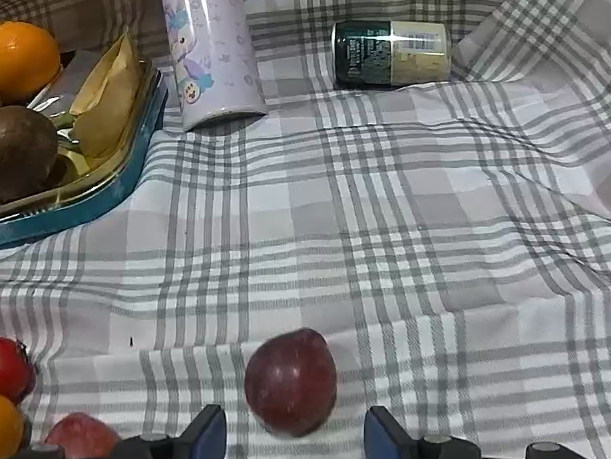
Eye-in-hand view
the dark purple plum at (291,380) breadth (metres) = 0.039
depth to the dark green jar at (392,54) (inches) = 14.2
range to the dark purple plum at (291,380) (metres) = 0.194
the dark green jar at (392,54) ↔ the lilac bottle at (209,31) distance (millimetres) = 145
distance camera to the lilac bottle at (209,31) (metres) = 0.334
